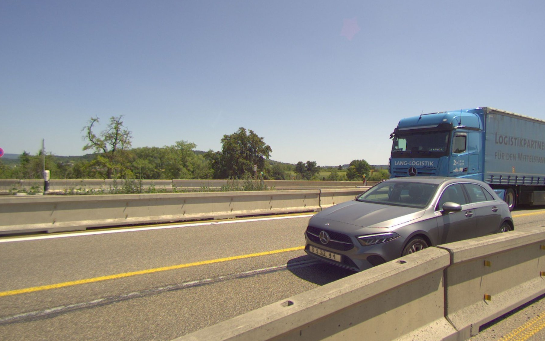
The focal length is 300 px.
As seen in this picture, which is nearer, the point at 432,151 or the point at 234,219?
the point at 234,219

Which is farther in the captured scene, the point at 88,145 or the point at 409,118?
the point at 88,145

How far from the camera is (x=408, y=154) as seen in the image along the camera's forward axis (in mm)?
11523

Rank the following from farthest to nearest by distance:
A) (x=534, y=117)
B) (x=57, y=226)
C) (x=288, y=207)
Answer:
1. (x=534, y=117)
2. (x=288, y=207)
3. (x=57, y=226)

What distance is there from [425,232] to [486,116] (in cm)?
1026

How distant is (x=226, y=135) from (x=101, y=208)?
189 ft

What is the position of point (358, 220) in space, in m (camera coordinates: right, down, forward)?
(1.29, 0.72, 4.45)

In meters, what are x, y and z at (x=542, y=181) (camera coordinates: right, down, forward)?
(12.97, 0.49, 14.19)

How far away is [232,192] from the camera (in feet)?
30.8

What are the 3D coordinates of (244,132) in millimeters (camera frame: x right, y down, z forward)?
(-5457, -7071, 58013)

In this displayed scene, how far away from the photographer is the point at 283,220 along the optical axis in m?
8.67

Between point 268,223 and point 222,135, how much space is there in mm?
57628

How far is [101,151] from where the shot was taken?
134 feet

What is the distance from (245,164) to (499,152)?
48.3 m

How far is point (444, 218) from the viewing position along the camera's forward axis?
4410 millimetres

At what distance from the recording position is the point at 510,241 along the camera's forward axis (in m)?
3.32

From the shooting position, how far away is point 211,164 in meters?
61.8

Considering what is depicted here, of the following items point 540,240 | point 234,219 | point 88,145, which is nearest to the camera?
point 540,240

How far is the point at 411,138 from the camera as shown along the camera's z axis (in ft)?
42.2

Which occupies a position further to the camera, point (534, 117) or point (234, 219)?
point (534, 117)

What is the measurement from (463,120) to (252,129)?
53.8 m

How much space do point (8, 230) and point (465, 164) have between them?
13544mm

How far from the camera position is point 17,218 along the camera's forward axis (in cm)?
654
